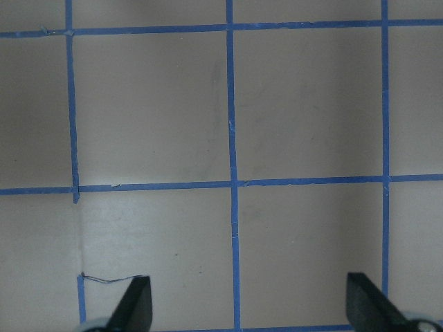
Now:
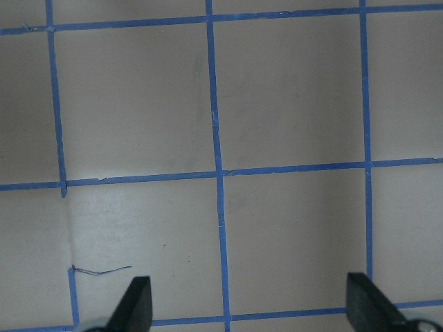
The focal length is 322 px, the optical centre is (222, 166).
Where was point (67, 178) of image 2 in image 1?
[80, 184]
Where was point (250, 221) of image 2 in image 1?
[264, 233]
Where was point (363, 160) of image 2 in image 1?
[381, 174]
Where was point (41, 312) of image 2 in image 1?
[48, 319]
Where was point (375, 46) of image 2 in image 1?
[396, 59]
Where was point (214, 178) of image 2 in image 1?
[229, 188]
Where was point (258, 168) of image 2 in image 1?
[274, 179]
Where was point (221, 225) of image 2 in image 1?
[234, 236]
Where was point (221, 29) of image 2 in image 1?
[241, 38]
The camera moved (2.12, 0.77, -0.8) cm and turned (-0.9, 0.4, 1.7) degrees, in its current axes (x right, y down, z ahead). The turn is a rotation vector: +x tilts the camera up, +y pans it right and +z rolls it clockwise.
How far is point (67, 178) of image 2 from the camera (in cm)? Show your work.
Match in image 1: (80, 184)
Lens distortion: small
With the camera's turn undone = (80, 184) rotated by (0.9, -0.4, -1.7) degrees = (78, 183)
Parallax in x = 78 - 67 = 11 px
Pixels from centre = 78 - 222 = -144 px
Depth = (focal length × move right - pixels from centre × move ahead) / parallax = (322 × 2.12 - (-144) × (-0.8)) / 11 = (682.64 - 115.2) / 11 = 567.44 / 11 = 51.6 cm
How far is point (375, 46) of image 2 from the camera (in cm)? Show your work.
Match in image 1: (396, 59)
Lens distortion: small
With the camera's turn undone = (396, 59) rotated by (0.9, -0.4, -1.7) degrees = (391, 49)
Parallax in x = 391 - 375 = 16 px
Pixels from centre = 391 - 222 = 169 px
Depth = (focal length × move right - pixels from centre × move ahead) / parallax = (322 × 2.12 - 169 × (-0.8)) / 16 = (682.64 - (-135.2)) / 16 = 817.84 / 16 = 51.1 cm
